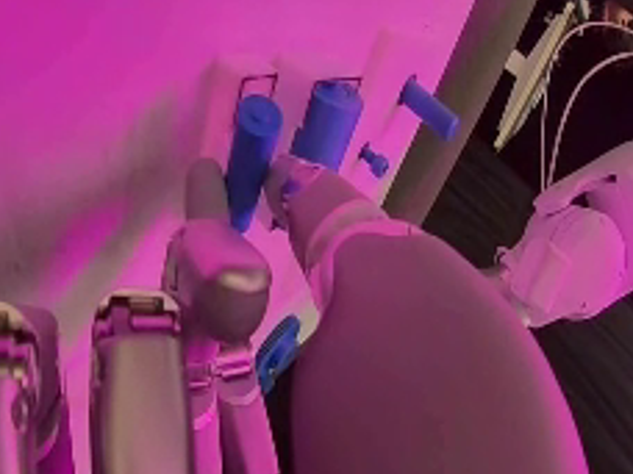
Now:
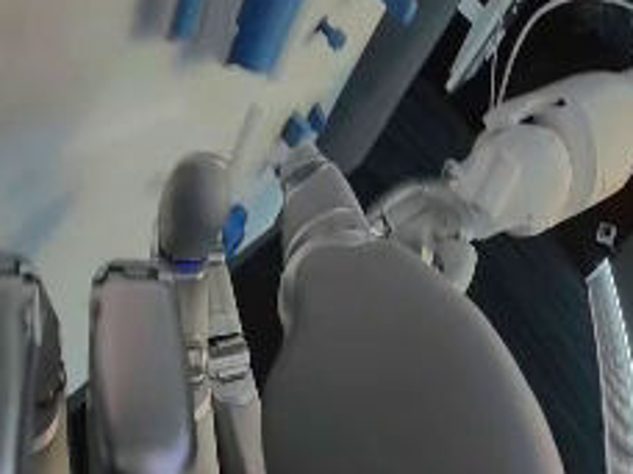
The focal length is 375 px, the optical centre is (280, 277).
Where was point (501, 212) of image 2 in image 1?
[554, 302]
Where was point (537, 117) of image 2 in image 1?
[587, 196]
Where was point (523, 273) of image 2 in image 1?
[585, 330]
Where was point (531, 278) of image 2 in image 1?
[595, 332]
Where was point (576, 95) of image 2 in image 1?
[625, 166]
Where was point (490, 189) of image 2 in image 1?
[542, 283]
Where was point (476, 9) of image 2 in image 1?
[520, 62]
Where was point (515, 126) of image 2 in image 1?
[565, 208]
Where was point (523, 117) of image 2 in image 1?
[574, 197]
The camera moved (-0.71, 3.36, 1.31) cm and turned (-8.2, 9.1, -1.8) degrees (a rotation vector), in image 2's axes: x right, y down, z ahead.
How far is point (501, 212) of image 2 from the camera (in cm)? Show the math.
In image 1: (554, 302)
Lens distortion: too large to triangulate
Depth by eye ≈ 32.3 cm
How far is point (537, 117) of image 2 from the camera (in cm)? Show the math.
In image 1: (587, 196)
Lens distortion: too large to triangulate
Depth by eye ≈ 32.5 cm
